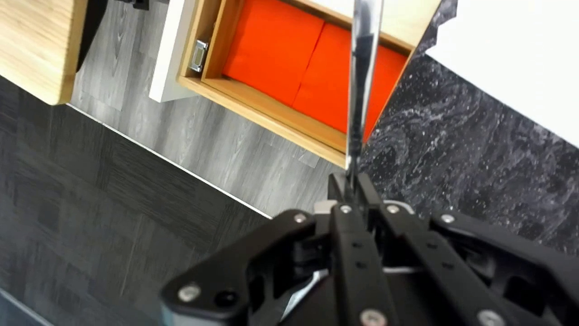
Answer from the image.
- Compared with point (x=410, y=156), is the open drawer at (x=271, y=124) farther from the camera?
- yes
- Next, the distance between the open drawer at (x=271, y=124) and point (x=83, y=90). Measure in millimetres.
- 1604mm
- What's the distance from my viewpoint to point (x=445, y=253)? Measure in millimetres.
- 94mm
